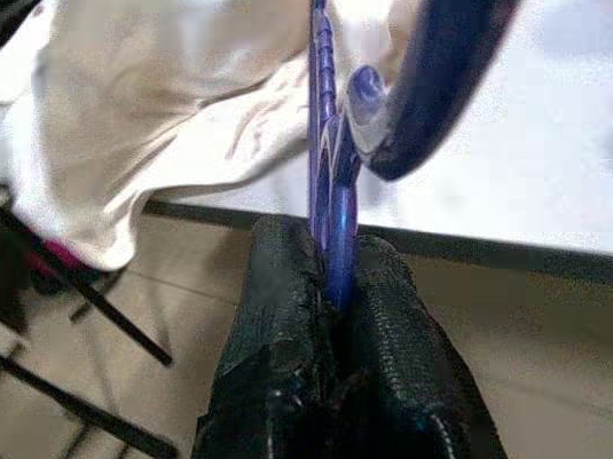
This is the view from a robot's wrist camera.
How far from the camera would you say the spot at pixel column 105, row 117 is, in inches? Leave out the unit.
9.6

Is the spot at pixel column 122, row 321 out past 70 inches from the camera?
no

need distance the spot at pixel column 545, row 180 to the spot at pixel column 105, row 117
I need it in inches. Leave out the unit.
8.4

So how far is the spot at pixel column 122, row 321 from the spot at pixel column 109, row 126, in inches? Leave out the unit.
34.4

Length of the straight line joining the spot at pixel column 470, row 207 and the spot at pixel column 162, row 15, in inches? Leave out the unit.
6.6

